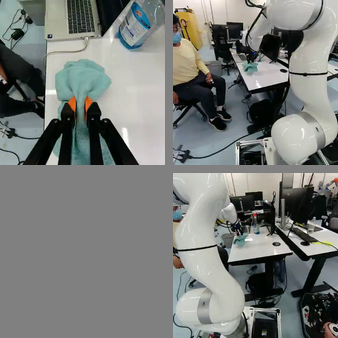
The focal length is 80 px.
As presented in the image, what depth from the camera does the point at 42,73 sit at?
111.2cm

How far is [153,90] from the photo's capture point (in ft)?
0.963

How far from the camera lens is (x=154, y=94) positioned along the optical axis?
0.290 metres

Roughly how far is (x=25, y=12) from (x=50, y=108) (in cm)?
186.5

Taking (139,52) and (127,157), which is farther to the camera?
(139,52)

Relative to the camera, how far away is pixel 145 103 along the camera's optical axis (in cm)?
28.1

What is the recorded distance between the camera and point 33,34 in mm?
1263

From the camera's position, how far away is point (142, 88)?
0.294 metres

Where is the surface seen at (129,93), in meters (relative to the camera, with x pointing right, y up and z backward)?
(0.160, -0.038, -0.288)

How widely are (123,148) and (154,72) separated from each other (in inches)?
13.06

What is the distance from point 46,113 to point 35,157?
0.660 ft

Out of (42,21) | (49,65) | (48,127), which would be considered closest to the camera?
(48,127)

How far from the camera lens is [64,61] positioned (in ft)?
1.020

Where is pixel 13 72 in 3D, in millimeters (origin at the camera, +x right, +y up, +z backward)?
(-452, 63, -515)

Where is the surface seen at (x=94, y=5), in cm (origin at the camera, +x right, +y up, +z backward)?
(5.1, 33.3, -36.5)

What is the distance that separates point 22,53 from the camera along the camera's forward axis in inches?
46.52

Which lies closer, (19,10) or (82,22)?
(82,22)

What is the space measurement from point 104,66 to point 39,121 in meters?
1.022

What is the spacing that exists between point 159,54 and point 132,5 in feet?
0.686

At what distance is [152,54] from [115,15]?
20.6 cm

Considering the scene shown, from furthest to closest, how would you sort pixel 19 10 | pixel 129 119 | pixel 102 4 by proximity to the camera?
pixel 19 10 → pixel 102 4 → pixel 129 119

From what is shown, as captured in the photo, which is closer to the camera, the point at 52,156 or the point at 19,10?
the point at 52,156

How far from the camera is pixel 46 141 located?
9.1cm
